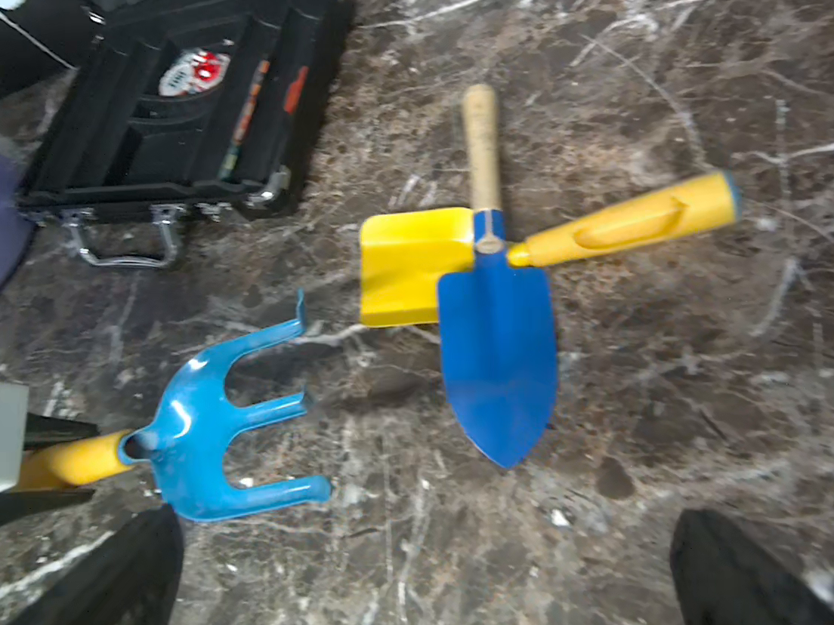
1. Printing this photo line by line beginning at the top, would the yellow scoop seen at (410,261) start printing earlier than the blue trowel seen at (495,357)?
yes
2. If a gradient fades the image to black at its bottom edge, which of the blue trowel seen at (495,357) or the yellow scoop seen at (410,261) would be dimmed more?
the blue trowel
